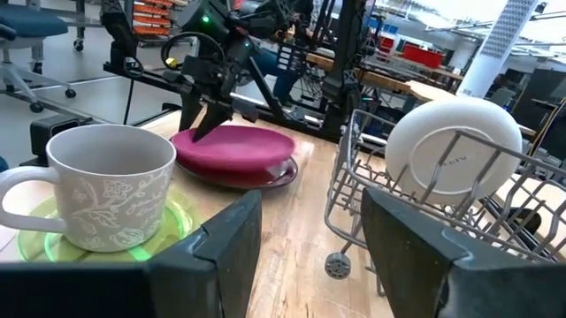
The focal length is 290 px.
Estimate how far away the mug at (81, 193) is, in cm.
27.8
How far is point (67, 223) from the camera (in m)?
0.251
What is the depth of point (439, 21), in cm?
437.7
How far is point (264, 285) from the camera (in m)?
0.286
